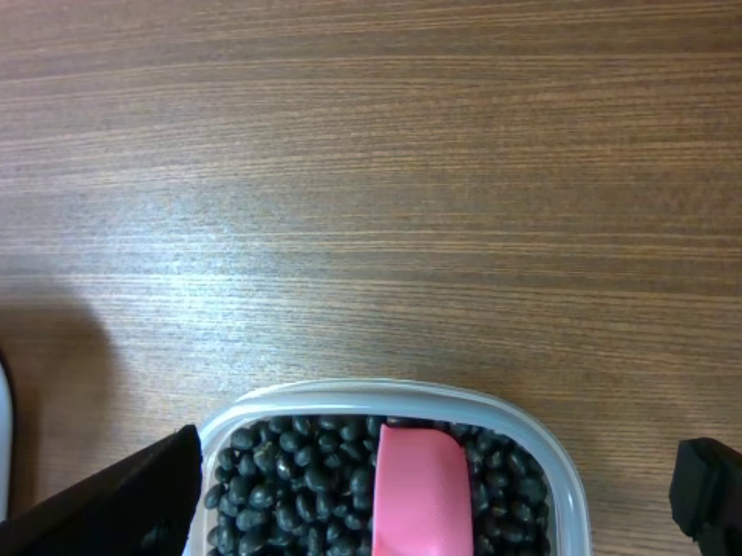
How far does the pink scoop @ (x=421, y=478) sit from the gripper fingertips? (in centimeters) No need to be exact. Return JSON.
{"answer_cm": 10}
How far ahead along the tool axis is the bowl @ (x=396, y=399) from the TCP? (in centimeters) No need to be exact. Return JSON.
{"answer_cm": 8}
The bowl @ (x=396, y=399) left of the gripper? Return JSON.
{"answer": true}
